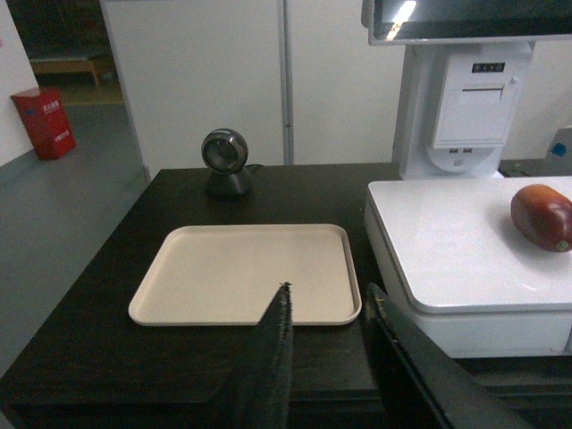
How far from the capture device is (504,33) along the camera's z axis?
1.601 feet

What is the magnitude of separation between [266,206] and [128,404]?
1.356 feet

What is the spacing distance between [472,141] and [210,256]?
46.8 cm

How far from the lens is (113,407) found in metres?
0.384

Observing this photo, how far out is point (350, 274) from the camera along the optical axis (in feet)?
1.695

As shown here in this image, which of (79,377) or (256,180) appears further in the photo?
(256,180)

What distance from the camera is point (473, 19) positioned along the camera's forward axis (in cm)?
48.1

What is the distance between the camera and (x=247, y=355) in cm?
7.3

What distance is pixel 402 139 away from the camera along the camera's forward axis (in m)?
0.655

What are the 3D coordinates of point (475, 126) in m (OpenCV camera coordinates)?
(0.292, -0.156, 0.581)

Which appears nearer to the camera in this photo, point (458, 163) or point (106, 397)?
point (106, 397)

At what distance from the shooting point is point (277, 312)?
8.6 centimetres

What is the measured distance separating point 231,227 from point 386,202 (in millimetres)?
268

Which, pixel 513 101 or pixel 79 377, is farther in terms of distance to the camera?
pixel 513 101

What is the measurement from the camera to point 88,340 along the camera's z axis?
440mm

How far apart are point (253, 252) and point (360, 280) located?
177 mm

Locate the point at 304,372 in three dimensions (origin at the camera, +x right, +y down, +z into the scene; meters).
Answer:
(0.010, 0.165, 0.394)

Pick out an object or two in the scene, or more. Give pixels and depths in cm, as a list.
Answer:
- round scanner (225,160): 72.3 cm
